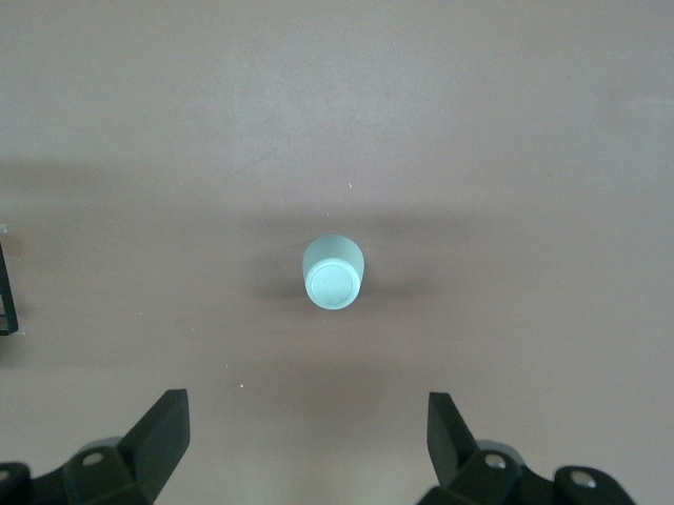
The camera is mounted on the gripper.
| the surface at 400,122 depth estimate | 46.2 cm. |
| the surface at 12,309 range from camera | 51.0 cm. |
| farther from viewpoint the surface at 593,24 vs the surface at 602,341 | The surface at 602,341. |
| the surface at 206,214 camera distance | 48.6 cm. |
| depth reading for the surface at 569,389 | 54.5 cm. |
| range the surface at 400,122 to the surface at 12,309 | 53.3 cm. |
